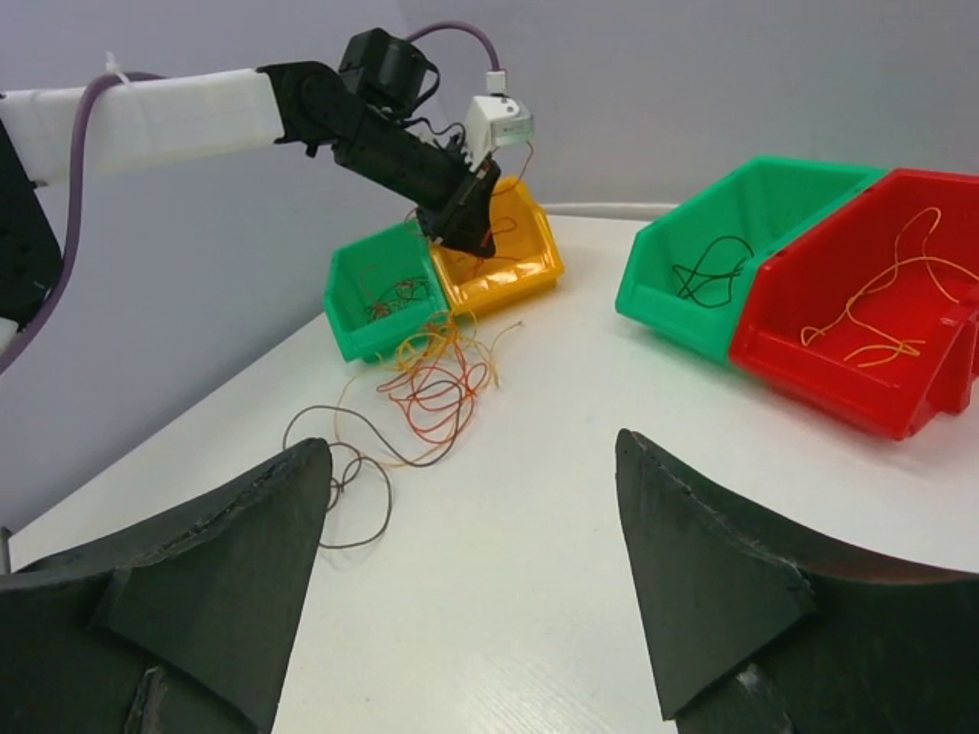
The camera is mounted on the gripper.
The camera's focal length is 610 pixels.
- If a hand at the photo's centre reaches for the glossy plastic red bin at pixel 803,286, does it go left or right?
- Right
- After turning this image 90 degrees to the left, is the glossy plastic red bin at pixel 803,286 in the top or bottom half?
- Top
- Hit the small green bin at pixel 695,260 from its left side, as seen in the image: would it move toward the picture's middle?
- No
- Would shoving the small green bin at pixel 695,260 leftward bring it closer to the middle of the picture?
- Yes
